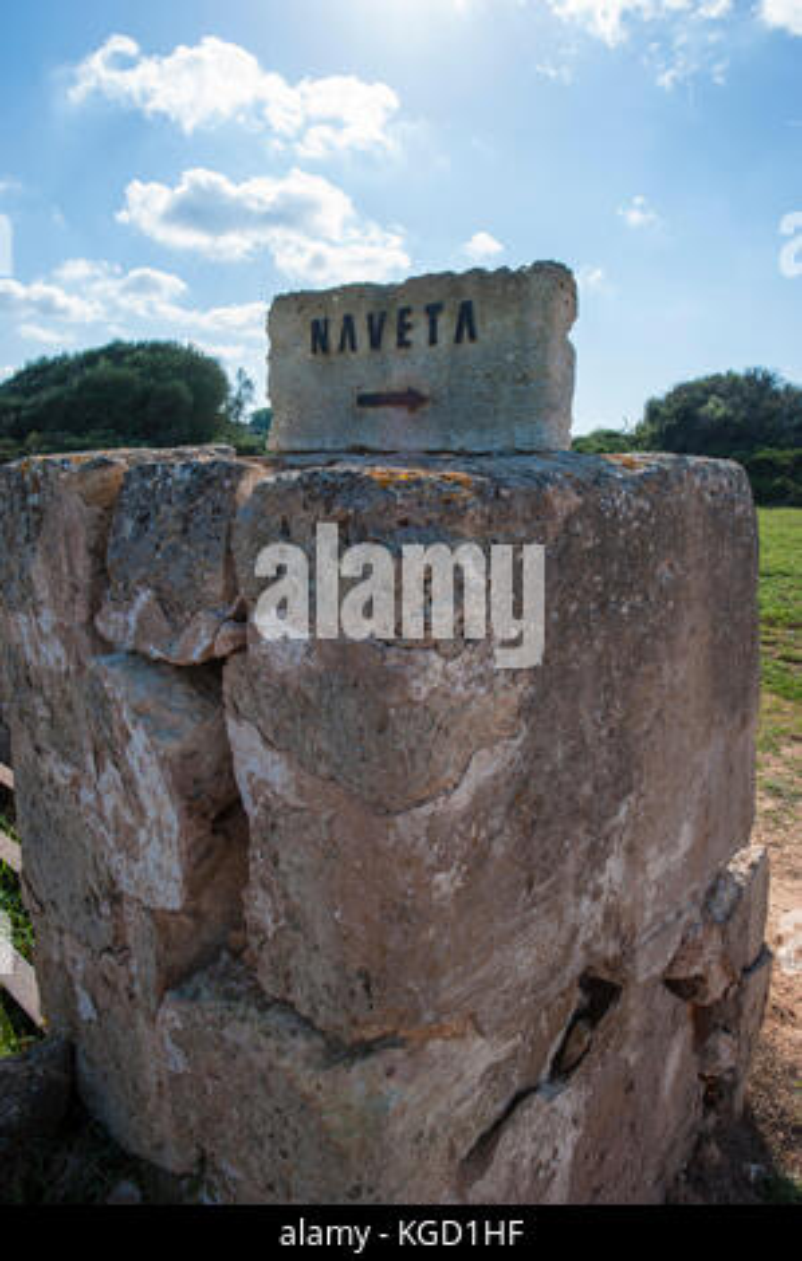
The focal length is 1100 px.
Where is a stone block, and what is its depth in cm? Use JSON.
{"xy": [427, 363], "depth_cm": 188.1}
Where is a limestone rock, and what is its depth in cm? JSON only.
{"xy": [494, 747], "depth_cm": 128.1}
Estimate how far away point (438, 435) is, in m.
1.889
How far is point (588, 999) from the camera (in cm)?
157.9
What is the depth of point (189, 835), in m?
1.378
